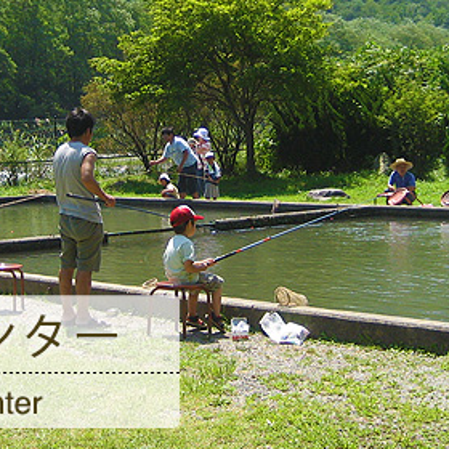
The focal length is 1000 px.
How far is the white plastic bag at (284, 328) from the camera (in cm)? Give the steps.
Endpoints: (260, 319), (303, 341)
Real span ≈ 34.3 cm
Span in the image = √((303 - 260)² + (341 - 319)²) = 48 px
Distance = focal length × real span / span in the image = 1000 × 34.3 / 48 = 714.6 cm
